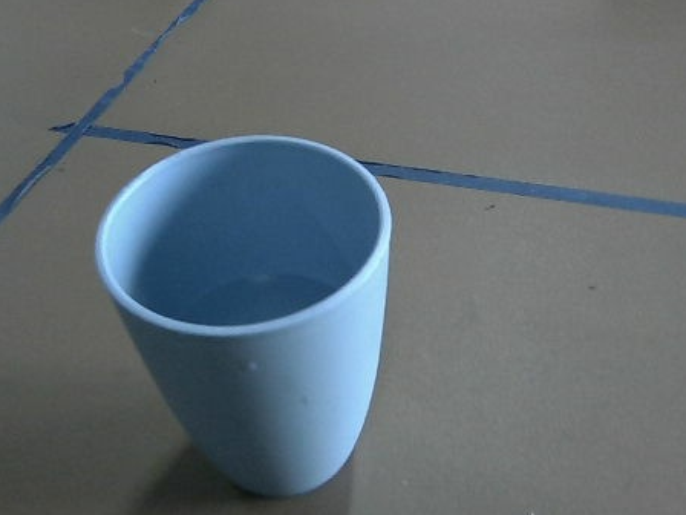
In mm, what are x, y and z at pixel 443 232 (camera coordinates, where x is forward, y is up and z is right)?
(333, 12, 47)

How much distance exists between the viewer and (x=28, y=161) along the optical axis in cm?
39.2

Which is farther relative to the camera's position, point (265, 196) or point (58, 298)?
point (58, 298)

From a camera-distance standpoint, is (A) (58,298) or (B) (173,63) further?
(B) (173,63)

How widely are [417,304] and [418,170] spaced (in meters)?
0.092

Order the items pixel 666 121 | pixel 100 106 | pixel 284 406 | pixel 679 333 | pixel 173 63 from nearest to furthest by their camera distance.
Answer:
1. pixel 284 406
2. pixel 679 333
3. pixel 666 121
4. pixel 100 106
5. pixel 173 63

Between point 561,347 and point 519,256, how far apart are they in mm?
52

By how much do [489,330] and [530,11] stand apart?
0.281m

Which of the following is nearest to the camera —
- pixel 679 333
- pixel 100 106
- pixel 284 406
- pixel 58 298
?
pixel 284 406

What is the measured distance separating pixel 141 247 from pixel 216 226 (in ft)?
0.097

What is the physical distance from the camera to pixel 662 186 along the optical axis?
348 mm

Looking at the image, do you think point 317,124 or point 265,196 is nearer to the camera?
point 265,196

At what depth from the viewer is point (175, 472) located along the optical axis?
250 millimetres

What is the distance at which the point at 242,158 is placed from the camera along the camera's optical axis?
21.6cm

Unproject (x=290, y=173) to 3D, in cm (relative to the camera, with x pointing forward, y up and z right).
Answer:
(21.7, 2.6, -1.6)

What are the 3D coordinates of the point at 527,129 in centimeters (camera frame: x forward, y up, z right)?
(38.7, 6.9, 9.9)

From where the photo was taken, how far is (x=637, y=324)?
28.9 centimetres

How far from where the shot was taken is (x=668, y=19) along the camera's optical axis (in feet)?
1.524

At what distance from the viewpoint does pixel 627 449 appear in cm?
24.9

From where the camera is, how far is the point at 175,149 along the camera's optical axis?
0.393 metres

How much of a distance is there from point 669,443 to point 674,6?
33.8cm

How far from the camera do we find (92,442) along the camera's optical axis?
0.261 m

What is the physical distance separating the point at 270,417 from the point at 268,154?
7.9 cm
